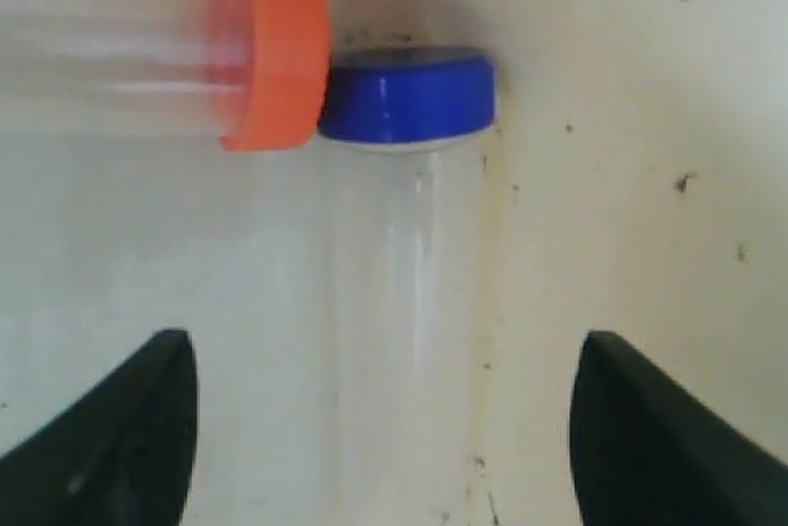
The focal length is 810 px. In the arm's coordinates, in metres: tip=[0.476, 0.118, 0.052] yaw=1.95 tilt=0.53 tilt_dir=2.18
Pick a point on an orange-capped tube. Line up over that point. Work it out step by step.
Orange-capped tube: pixel (268, 43)
Going straight down, the gripper lands at: (260, 274)
Error right in the image ≈ -0.005 m
Error up in the image ≈ 0.048 m
Image right, in the arm's axes = (cos(yaw), sin(yaw)) = (cos(1.95), sin(1.95)) = (-0.370, 0.929)
Image up, in the arm's axes = (-sin(yaw), cos(yaw)) = (-0.929, -0.370)
Move = error right × image right + error up × image up = -0.005 × (-0.370, 0.929) + 0.048 × (-0.929, -0.370) = (-0.043, -0.022) m
Goal = tip + move = (0.476, 0.118) + (-0.043, -0.022) = (0.433, 0.096) m
Length of the move = √((-0.043)² + (-0.022)²) = 0.048 m
Lined up already (within 0.02 m)? 0.048 ≥ 0.02, so no
